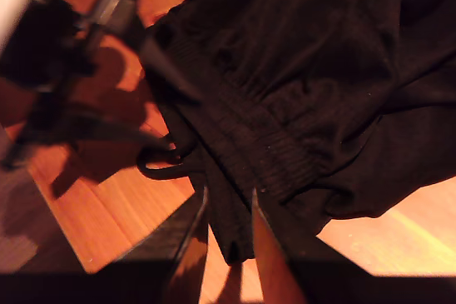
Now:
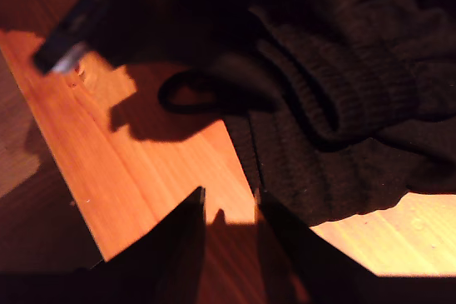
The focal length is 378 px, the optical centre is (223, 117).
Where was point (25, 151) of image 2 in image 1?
[25, 232]
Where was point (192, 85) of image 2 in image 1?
[171, 154]
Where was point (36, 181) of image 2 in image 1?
[36, 262]
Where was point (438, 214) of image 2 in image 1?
[368, 237]
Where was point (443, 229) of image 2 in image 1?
[372, 249]
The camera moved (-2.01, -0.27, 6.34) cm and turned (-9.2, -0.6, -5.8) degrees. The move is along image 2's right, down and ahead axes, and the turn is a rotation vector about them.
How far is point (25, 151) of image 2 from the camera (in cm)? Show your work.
Match in image 1: (25, 232)
Lens distortion: small
Without the rotation = (25, 232) rotated by (9.2, 0.6, 5.8) degrees = (29, 149)
Parallax in x = 29 - 25 = 4 px, too small to triangulate
Depth by eye ~ 122.3 cm
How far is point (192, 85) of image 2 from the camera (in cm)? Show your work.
Match in image 1: (171, 154)
Lens distortion: small
Without the rotation = (171, 154) rotated by (9.2, 0.6, 5.8) degrees = (175, 88)
Parallax in x = 175 - 192 = -17 px
Pixels from centre = 175 - 223 = -48 px
Depth = (focal length * move right - pixels from centre * move ahead) / parallax = (378 * (-2.01) - (-48) * 6.34) / (-17) = (-759.78 - (-304.32)) / (-17) = -455.46 / (-17) = 26.8 cm
